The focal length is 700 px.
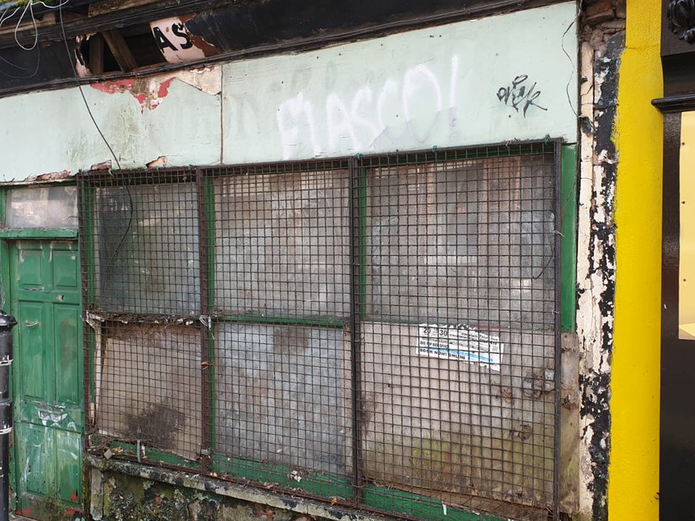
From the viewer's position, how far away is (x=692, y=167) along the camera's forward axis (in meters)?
3.40

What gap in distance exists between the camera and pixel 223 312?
4981 mm

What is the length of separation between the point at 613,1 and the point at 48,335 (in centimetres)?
500

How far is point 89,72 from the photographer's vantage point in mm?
5546

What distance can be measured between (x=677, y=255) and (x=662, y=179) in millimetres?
384

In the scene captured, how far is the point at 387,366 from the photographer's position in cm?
436

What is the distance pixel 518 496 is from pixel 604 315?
1.12m

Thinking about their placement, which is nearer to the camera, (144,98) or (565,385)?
(565,385)

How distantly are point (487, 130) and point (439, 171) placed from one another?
0.38m

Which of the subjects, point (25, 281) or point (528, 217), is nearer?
point (528, 217)

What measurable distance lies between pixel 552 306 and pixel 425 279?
764 mm

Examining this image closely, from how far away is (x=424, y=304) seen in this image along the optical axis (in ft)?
13.9

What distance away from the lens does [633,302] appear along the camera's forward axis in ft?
12.0

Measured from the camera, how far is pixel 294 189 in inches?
185

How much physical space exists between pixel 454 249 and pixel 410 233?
295mm

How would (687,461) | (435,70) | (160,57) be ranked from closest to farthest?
(687,461), (435,70), (160,57)

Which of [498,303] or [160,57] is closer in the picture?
[498,303]

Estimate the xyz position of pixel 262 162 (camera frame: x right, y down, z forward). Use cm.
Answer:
(-58, -67, 473)

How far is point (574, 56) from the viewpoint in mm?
3721

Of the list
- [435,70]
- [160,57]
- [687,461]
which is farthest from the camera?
[160,57]

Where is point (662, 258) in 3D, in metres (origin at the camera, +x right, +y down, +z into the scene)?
(1.53, -0.01, 3.49)

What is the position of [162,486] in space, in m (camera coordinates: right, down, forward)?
(-1.42, 1.73, 5.29)

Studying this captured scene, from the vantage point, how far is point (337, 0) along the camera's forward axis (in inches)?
173
